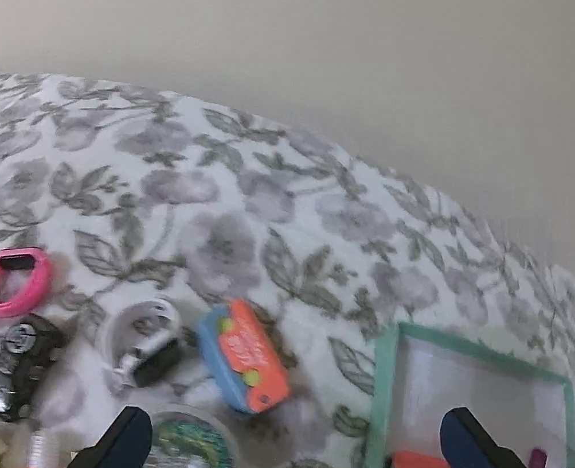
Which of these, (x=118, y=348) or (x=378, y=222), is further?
(x=378, y=222)

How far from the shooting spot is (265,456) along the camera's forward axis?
18.2cm

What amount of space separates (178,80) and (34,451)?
406 millimetres

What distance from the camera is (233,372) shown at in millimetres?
194

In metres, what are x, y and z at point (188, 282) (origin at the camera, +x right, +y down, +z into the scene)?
(-0.070, 0.033, 0.243)

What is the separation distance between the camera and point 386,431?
0.591ft

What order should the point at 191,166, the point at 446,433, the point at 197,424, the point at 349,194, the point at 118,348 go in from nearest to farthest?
1. the point at 446,433
2. the point at 197,424
3. the point at 118,348
4. the point at 191,166
5. the point at 349,194

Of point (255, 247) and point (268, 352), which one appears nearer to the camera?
point (268, 352)

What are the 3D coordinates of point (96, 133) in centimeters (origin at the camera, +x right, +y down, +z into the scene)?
(-19.4, -11.3, 31.8)

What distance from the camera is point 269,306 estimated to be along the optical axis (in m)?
0.25

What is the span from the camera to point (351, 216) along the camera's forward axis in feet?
1.07

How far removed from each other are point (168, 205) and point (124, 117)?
0.14 m

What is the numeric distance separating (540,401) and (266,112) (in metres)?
0.44

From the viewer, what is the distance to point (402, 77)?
0.34 metres

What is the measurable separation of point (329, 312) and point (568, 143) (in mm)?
364

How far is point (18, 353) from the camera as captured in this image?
0.510 feet

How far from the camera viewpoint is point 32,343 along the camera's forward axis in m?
0.16
